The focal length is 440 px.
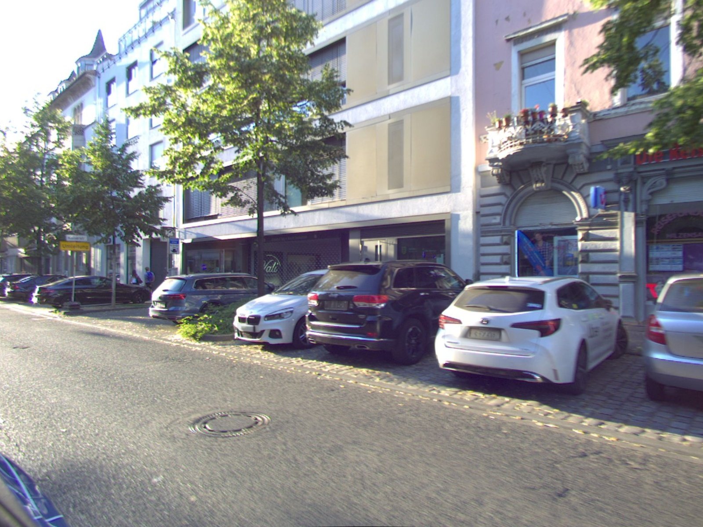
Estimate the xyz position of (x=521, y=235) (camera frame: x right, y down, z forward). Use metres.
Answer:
(4.90, -0.79, 12.46)

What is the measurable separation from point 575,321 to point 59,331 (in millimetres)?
13089

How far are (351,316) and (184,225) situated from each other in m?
20.4

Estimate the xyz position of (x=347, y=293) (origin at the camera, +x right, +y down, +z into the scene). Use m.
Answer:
(-0.06, 0.47, 7.05)

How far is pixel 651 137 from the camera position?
620 cm

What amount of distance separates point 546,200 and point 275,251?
49.5ft

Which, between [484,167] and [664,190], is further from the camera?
[484,167]

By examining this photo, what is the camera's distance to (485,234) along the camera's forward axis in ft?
41.8

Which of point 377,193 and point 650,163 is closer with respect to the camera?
point 650,163

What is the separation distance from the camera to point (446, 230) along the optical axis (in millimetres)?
13641

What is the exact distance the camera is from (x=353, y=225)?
1598cm

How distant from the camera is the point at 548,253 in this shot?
478 inches

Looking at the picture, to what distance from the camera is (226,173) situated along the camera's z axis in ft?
37.1

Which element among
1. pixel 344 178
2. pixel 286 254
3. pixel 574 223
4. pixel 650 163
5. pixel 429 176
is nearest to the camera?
pixel 650 163

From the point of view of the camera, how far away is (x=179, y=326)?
10.9m

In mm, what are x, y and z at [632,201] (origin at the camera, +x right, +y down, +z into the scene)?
(6685, -1442, 10211)

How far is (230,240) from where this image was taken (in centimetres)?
2166

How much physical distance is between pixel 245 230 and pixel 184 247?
613 cm

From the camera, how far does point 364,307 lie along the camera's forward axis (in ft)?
22.3

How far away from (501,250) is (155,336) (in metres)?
9.56

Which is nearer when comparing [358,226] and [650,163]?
[650,163]

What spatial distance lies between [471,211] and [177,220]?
713 inches

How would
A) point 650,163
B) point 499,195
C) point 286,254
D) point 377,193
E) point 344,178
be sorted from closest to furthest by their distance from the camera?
point 650,163 < point 499,195 < point 377,193 < point 344,178 < point 286,254
